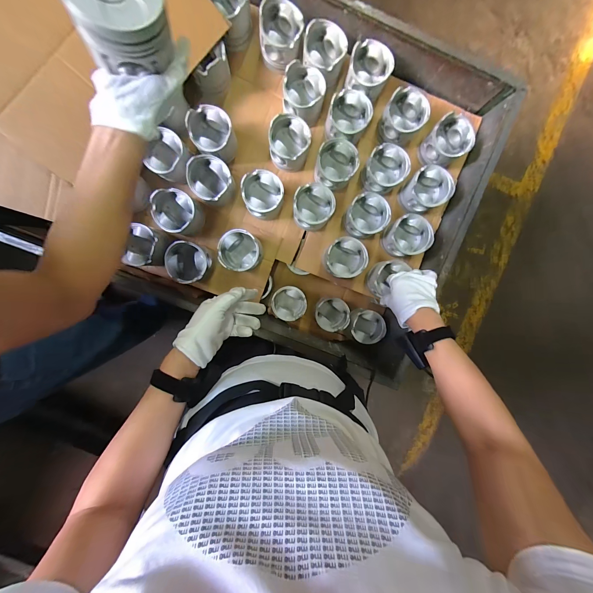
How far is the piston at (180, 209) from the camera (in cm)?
60.9
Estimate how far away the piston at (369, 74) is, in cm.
60.0
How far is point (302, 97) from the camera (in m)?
0.562
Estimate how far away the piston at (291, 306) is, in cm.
72.9
